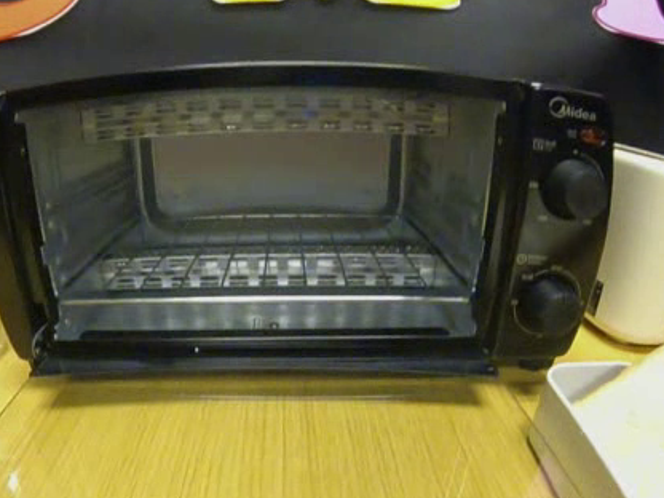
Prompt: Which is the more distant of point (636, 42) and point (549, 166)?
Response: Point (636, 42).

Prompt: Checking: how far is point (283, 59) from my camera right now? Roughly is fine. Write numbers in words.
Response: Sixty-three centimetres.

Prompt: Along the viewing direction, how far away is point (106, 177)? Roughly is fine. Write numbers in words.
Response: Thirty-four centimetres.

